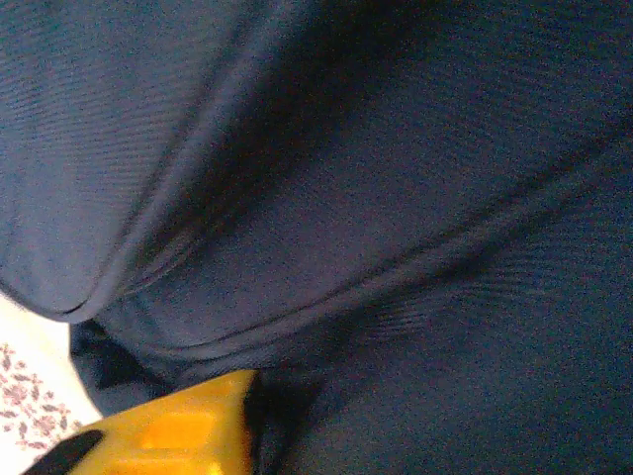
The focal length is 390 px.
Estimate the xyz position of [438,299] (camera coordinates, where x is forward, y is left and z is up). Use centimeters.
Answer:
(7.2, -2.3, -1.1)

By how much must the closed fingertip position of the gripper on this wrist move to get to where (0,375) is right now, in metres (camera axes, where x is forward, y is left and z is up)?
(0.459, 0.454, -0.156)

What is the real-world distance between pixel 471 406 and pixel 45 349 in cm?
70.6

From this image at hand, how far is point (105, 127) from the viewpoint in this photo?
2.98 inches

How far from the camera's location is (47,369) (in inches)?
22.99

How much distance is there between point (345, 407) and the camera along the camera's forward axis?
72mm

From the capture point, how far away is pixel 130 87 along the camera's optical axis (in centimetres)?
6.9

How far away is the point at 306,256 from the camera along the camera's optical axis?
0.080m

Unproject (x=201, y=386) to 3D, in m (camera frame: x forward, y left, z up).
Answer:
(0.080, 0.024, -0.030)

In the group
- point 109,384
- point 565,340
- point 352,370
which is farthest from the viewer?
point 109,384

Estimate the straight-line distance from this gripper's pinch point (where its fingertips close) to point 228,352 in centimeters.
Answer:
2.4

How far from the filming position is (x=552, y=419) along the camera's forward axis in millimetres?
55

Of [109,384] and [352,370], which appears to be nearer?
[352,370]

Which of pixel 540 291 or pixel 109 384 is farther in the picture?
pixel 109 384

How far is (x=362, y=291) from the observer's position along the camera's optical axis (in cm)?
7.7

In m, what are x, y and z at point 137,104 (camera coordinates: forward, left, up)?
(0.070, 0.032, 0.025)

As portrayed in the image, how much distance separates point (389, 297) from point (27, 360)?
2.263 ft

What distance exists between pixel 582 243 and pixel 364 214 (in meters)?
0.035

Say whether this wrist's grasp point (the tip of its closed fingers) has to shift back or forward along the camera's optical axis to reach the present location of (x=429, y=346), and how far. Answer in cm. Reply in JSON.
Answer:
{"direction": "back", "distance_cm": 2.5}

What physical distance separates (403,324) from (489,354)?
0.017m

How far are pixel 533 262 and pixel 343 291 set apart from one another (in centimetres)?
3.4

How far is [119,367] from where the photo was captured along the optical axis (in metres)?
0.129

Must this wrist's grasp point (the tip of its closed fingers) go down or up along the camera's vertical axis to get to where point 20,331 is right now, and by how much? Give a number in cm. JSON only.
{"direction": "down", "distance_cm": 10.0}

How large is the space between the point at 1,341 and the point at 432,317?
0.706 metres

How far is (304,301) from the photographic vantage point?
8.2 cm

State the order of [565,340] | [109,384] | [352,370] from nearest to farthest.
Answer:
[565,340] → [352,370] → [109,384]
